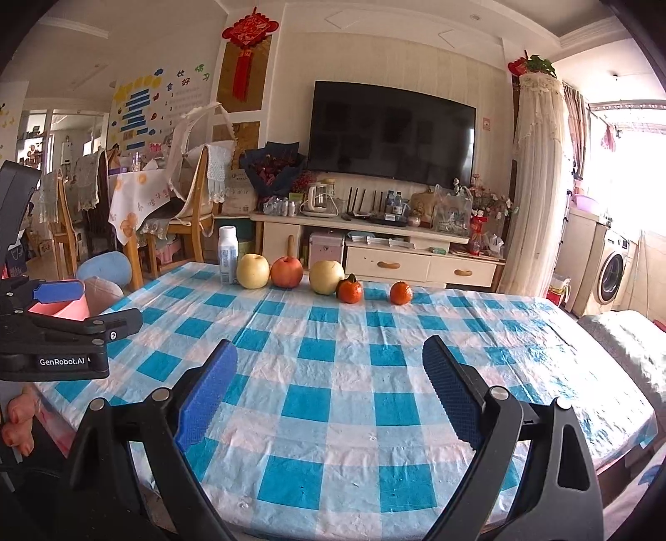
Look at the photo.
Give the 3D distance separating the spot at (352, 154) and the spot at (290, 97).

0.66 m

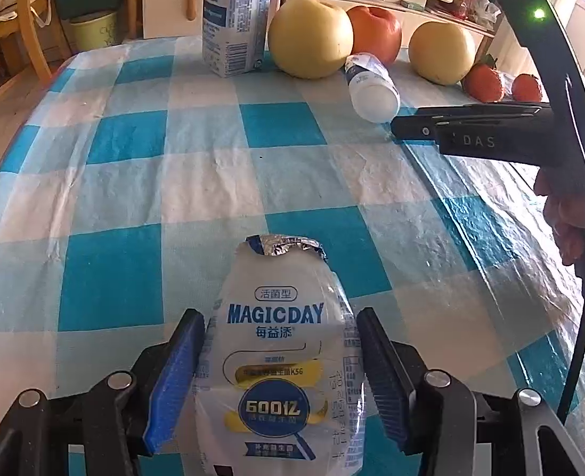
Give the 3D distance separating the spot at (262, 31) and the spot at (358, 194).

0.17 m

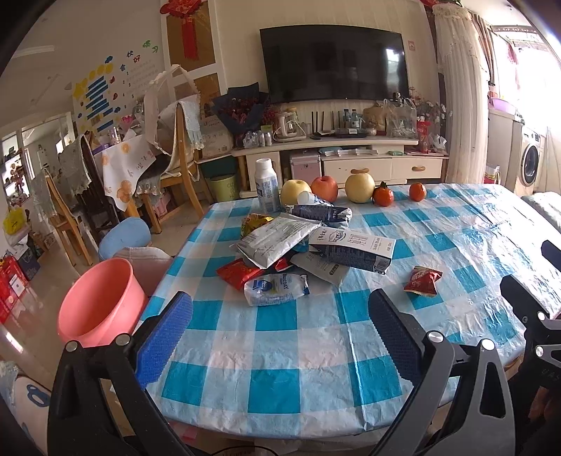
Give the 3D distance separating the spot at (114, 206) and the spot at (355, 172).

1.75 m

